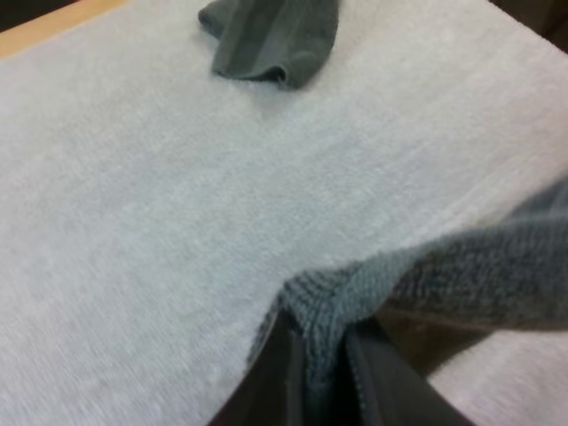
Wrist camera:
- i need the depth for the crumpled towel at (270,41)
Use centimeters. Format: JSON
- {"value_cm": 52.7}
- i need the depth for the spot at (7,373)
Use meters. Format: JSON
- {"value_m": 0.379}
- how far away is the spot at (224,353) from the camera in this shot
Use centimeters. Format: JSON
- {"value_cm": 39.3}
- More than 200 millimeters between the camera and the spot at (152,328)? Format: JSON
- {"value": true}
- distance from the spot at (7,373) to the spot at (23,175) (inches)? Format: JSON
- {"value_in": 6.8}
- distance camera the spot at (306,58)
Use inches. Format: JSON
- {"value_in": 20.9}
